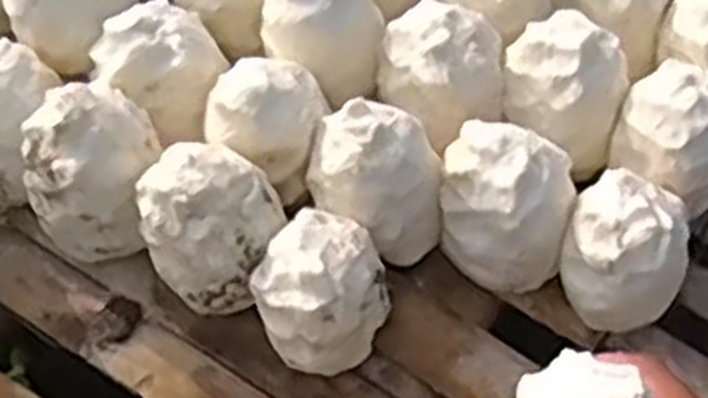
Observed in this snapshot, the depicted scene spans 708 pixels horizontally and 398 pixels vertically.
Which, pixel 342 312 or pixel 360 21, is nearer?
pixel 342 312

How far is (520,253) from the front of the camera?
65.9 centimetres

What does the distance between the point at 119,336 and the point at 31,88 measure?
169 millimetres

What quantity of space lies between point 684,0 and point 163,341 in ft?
1.393

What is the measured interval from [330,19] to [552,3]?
0.172 meters

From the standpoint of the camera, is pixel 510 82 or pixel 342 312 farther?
pixel 510 82

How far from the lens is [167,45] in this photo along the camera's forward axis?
66.8 cm

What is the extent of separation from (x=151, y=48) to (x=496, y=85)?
22.3cm

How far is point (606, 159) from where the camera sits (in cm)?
69.9

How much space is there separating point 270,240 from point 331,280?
0.055 metres

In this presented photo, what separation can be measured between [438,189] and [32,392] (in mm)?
290

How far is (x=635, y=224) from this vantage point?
0.627 m

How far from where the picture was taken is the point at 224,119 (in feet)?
2.135

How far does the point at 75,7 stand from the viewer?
0.679 m

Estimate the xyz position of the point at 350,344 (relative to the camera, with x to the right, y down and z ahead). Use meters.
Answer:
(-0.002, 0.088, 0.631)

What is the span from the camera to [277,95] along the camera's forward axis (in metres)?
0.639

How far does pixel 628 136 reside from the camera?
0.681 m

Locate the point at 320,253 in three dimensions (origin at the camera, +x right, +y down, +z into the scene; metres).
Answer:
(-0.019, 0.031, 0.600)

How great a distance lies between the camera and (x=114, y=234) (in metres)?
0.667

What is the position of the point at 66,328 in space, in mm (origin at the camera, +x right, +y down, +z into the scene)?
(-189, 85, 683)
